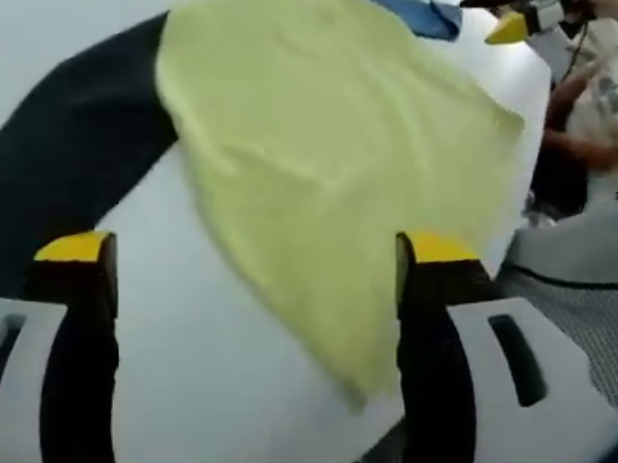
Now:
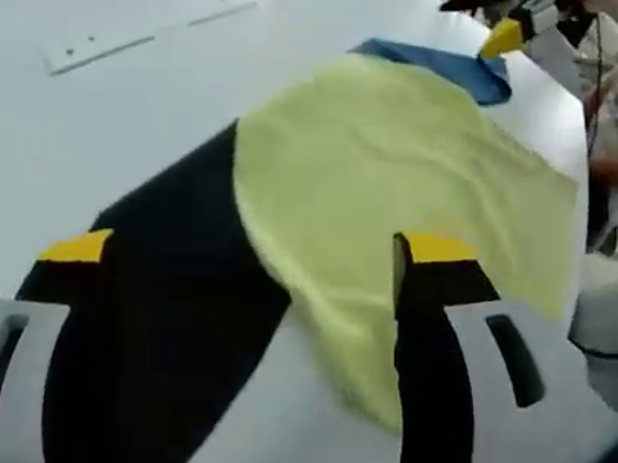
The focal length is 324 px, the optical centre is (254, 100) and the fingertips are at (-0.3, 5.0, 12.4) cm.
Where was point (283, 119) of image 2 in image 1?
[209, 13]
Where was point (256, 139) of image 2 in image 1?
[182, 23]
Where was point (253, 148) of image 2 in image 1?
[178, 29]
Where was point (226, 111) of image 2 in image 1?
[169, 11]
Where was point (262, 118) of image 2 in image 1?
[192, 11]
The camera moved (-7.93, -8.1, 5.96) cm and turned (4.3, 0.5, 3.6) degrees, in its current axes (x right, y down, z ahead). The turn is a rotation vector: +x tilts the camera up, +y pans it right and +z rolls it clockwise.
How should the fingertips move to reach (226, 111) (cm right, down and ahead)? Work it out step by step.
Same point in image 1: (169, 11)
Lens distortion: too large to triangulate
Depth by eye: about 29.3 cm
Right of the camera = (x - centre x) * depth / focal length = (226 - 254) * 29.3 / 324 = -2.5 cm
Down from the camera = (y - centre y) * depth / focal length = (111 - 100) * 29.3 / 324 = 1.0 cm
From the fingertips = (right, down, depth) - fingertips = (-2.5, 1.0, 29.3) - (-0.3, 5.0, 12.4) = (-2.2, -4.0, 16.9) cm
Between the fingers? no
